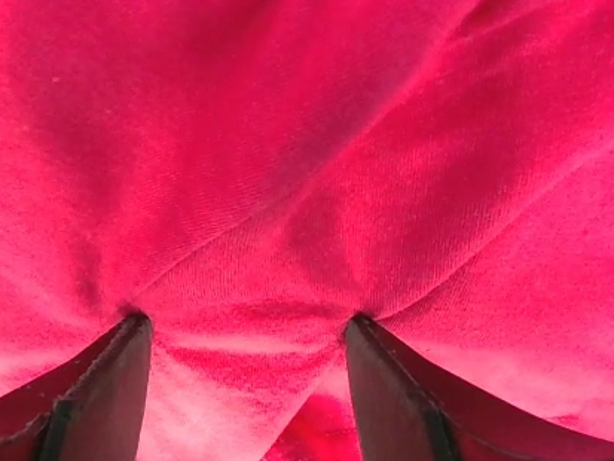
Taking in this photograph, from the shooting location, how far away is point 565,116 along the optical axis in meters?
0.117

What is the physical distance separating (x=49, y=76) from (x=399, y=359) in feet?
0.265

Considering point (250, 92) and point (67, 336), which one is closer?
point (250, 92)

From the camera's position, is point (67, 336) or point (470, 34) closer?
point (470, 34)

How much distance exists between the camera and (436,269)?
0.131 metres

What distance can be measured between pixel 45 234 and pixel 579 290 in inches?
4.83

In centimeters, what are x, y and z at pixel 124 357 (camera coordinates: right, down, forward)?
(-3.8, 2.6, 11.6)

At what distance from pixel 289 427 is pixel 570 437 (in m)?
0.105

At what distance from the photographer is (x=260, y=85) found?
0.345ft

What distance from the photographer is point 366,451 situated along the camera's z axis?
4.93 inches

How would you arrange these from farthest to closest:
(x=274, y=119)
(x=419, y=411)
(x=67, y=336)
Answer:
(x=67, y=336) → (x=274, y=119) → (x=419, y=411)

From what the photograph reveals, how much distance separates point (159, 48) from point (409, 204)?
0.198 ft

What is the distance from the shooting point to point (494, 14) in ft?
0.351

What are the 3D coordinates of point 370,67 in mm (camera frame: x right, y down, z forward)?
(11, -28, 103)

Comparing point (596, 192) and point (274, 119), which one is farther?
point (596, 192)

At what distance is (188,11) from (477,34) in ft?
0.170

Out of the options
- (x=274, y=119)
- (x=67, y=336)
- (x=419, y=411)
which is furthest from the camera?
(x=67, y=336)

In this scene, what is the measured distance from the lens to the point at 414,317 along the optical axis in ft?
0.462

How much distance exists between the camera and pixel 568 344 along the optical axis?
0.154 meters

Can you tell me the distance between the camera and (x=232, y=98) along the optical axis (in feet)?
0.348

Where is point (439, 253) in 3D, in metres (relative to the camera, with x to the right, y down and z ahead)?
(0.028, 0.005, 0.129)

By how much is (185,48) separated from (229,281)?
5.0 cm

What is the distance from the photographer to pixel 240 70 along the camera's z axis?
0.340ft
